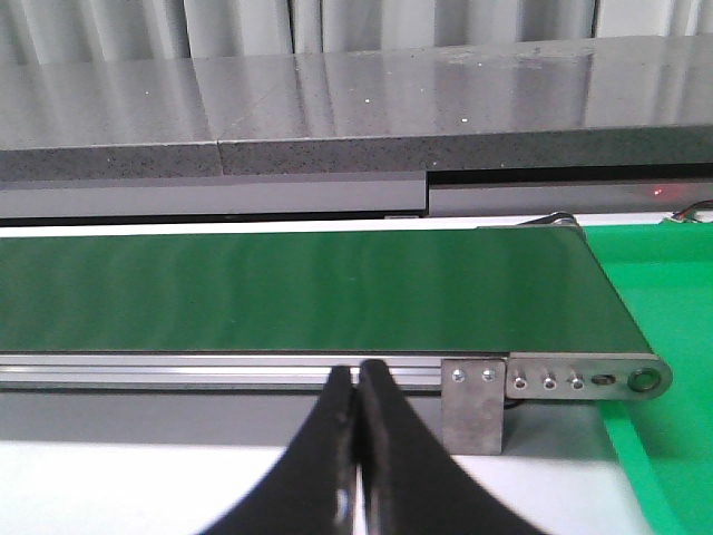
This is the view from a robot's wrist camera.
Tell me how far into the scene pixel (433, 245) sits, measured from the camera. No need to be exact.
0.40 meters
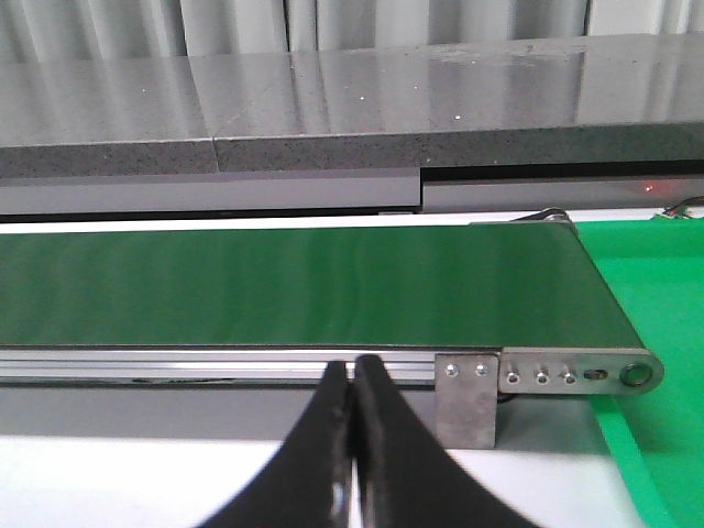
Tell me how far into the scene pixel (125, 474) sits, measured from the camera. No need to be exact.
0.32 meters
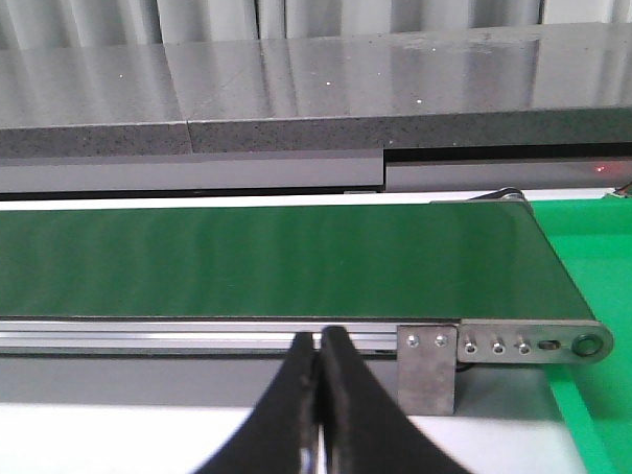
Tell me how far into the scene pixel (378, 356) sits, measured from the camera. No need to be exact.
0.31 meters
